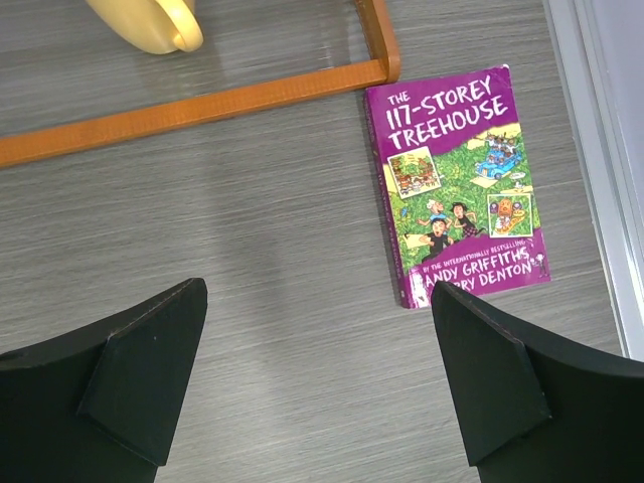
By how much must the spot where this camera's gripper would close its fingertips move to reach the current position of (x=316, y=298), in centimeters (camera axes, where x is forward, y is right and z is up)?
(19.6, -0.3, -3.2)

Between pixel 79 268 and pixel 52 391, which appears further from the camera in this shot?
pixel 79 268

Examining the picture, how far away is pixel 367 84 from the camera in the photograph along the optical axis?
343 millimetres

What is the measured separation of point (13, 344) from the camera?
31.7cm

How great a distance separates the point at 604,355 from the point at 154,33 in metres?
0.34

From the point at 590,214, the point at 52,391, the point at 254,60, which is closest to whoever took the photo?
the point at 52,391

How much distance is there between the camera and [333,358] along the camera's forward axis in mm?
343

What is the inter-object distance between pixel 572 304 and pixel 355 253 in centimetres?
21.5

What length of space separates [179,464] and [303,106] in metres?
0.33

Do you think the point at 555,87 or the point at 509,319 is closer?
the point at 509,319

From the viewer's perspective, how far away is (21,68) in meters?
0.33

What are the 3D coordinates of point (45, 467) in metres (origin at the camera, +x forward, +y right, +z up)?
(0.069, -0.049, -0.040)

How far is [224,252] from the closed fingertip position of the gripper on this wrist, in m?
0.21

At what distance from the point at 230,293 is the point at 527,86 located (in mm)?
347

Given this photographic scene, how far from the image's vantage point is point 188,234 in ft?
1.11

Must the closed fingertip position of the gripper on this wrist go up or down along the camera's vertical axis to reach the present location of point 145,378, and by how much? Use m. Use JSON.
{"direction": "down", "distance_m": 0.018}

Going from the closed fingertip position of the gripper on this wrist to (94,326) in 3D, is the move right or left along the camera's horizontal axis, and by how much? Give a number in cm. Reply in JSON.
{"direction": "left", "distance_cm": 5.4}

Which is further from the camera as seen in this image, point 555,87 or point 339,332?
point 555,87

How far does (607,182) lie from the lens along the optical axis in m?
0.41

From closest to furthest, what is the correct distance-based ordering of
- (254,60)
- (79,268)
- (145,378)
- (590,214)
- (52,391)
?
(52,391) → (145,378) → (79,268) → (254,60) → (590,214)

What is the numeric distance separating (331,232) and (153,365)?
0.26 meters

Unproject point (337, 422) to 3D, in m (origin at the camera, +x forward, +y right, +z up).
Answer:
(0.339, 0.012, -0.156)

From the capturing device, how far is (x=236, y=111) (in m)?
0.33

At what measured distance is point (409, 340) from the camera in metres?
0.35

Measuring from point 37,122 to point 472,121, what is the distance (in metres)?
0.37

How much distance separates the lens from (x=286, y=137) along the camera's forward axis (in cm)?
35.5

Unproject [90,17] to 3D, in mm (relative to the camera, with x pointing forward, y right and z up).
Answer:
(341, -205, 196)
